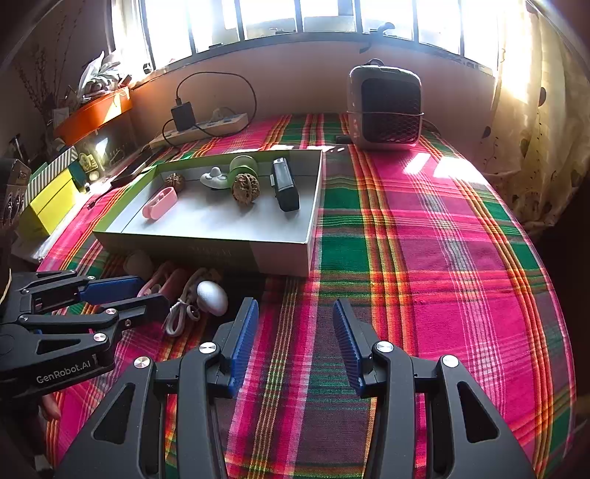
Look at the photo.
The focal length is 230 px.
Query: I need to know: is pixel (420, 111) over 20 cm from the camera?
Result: Yes.
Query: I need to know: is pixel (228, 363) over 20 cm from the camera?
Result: No.
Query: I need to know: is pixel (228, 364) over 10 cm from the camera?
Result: No.
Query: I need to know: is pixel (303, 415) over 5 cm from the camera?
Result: Yes.
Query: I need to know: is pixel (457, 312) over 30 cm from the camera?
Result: No.
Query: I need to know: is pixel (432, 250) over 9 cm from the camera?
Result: Yes.
